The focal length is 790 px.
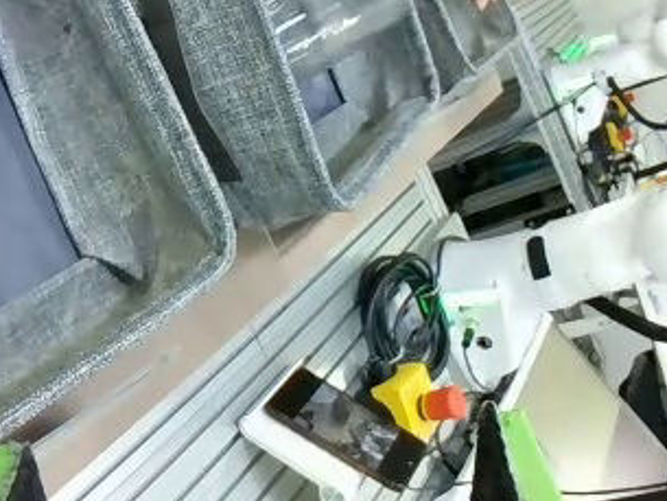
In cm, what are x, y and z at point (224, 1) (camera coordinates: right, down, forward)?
(-6.1, -14.4, 43.8)

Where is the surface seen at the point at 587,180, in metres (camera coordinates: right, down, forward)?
(0.693, -0.186, 2.082)

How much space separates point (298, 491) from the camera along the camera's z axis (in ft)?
2.428

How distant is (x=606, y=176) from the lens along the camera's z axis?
2209 mm

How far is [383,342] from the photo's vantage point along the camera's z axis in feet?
2.990

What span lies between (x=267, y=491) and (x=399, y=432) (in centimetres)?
13.5

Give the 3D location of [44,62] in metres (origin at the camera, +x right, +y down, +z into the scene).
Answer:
(-0.161, -0.107, 0.417)

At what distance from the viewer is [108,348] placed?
12.80 inches

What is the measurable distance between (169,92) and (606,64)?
5.761 feet

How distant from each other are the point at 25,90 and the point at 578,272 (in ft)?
2.456

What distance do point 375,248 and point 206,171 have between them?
0.586m

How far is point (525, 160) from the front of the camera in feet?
8.185

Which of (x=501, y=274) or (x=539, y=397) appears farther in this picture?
(x=539, y=397)

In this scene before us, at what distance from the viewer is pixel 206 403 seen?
2.198ft

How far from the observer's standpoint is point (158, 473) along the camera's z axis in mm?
603

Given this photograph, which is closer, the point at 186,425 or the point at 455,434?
the point at 186,425

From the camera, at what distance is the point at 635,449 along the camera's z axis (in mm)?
1256

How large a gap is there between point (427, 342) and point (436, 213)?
25.4cm

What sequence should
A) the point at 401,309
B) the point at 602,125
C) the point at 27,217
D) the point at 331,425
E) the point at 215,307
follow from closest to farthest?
1. the point at 27,217
2. the point at 215,307
3. the point at 331,425
4. the point at 401,309
5. the point at 602,125

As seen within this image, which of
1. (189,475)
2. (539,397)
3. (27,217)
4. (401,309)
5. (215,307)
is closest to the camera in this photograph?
(27,217)

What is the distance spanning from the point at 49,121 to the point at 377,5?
37.8 centimetres

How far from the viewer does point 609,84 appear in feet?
6.439
